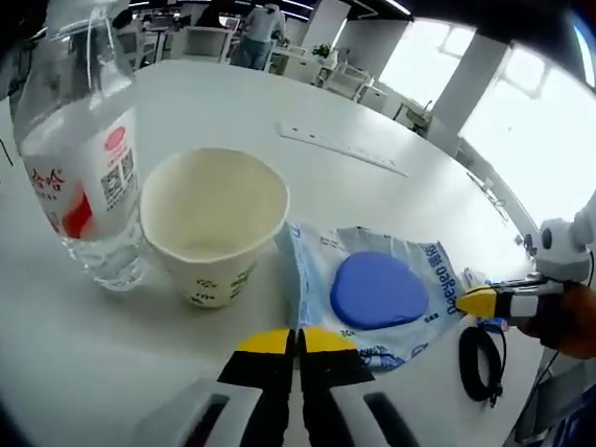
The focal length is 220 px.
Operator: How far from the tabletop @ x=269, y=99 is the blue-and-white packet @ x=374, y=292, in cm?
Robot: 46 cm
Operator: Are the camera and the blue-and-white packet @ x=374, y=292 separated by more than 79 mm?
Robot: Yes
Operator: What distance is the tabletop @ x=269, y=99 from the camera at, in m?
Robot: 0.45 m
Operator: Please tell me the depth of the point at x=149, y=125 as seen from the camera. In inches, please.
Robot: 9 in
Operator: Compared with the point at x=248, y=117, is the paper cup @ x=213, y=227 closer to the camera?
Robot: Yes
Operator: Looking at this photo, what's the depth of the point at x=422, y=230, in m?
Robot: 0.30 m
